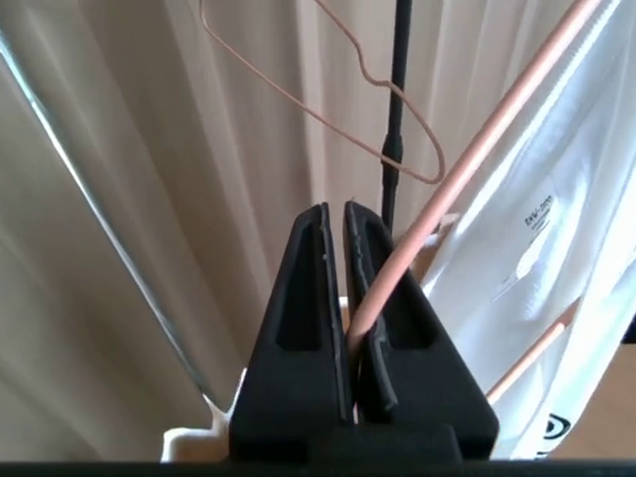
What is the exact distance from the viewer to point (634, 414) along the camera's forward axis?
1163 millimetres

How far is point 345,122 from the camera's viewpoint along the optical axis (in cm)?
84.4

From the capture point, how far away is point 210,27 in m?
0.573

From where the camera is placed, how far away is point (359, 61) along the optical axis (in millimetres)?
772

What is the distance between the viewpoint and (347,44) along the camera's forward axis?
735 mm

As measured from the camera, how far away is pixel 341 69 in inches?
29.97

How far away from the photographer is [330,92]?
77.6cm
